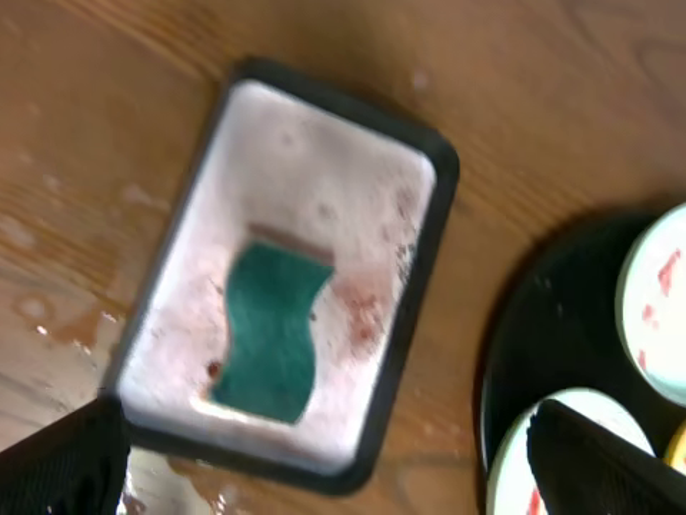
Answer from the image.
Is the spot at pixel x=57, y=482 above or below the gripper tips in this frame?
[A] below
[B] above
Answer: A
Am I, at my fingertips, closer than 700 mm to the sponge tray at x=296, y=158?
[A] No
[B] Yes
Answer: B
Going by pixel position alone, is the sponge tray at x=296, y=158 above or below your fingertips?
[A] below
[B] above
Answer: B
